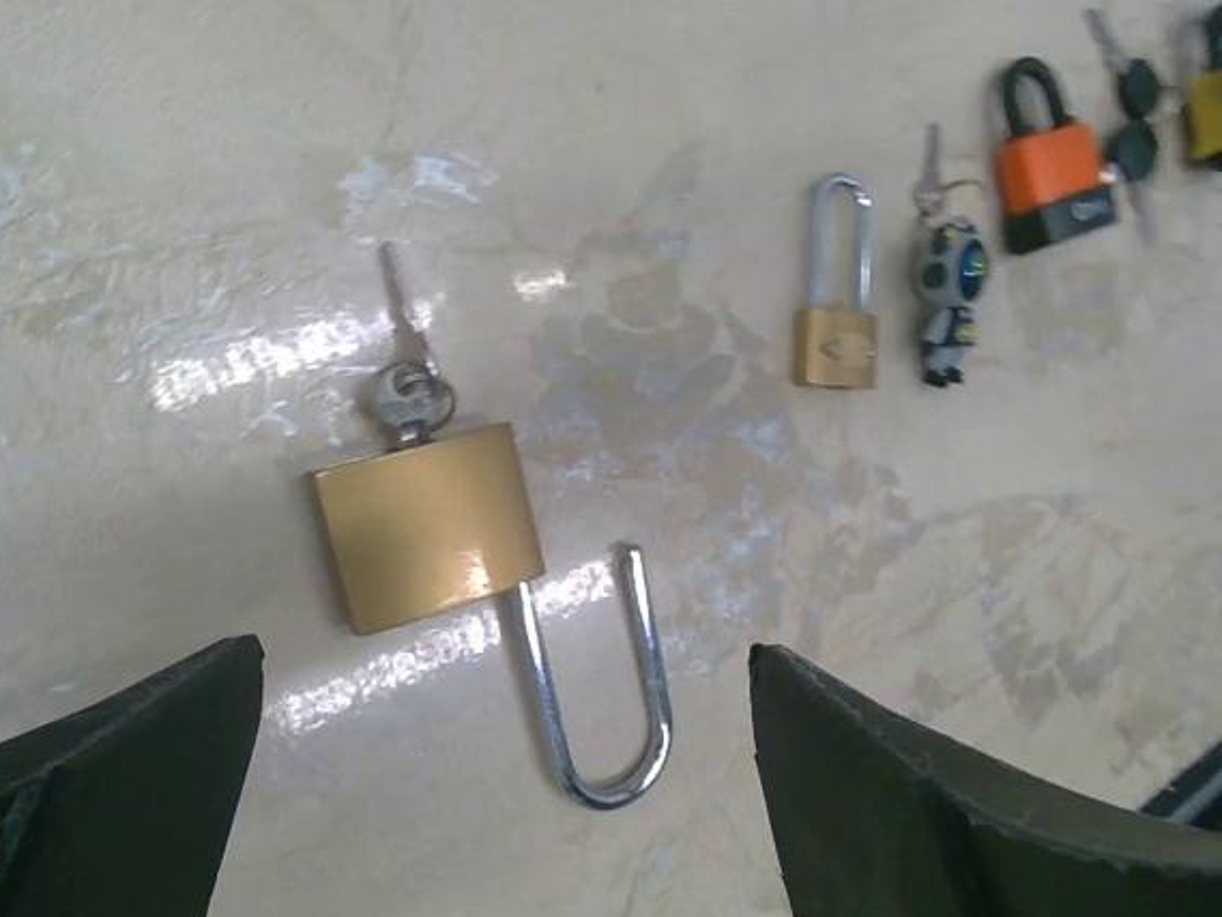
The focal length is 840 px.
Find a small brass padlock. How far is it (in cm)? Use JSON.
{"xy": [838, 338], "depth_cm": 28.7}
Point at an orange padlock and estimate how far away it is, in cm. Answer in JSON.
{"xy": [1057, 198], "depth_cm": 31.3}
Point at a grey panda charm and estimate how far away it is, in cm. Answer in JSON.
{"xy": [952, 269], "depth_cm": 29.1}
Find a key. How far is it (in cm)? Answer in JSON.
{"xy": [1139, 84], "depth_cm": 35.2}
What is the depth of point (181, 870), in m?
0.11
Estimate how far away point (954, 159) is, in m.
0.32
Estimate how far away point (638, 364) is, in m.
0.26
